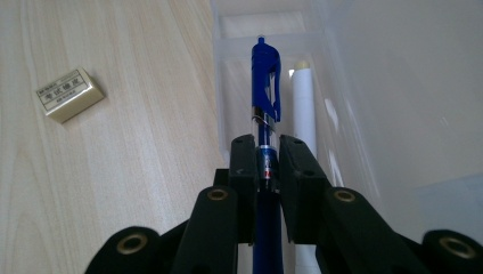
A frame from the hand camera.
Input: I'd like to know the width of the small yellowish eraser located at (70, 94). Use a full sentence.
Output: The small yellowish eraser located at (70, 94) has a width of 3.2 centimeters.
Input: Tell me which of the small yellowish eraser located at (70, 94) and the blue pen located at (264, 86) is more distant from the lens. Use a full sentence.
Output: Of the pair the small yellowish eraser located at (70, 94) and the blue pen located at (264, 86), the one farther out is the small yellowish eraser.
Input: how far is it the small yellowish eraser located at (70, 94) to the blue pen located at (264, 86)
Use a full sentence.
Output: Between the small yellowish eraser located at (70, 94) and the blue pen located at (264, 86), the distance is 12.3 centimeters.
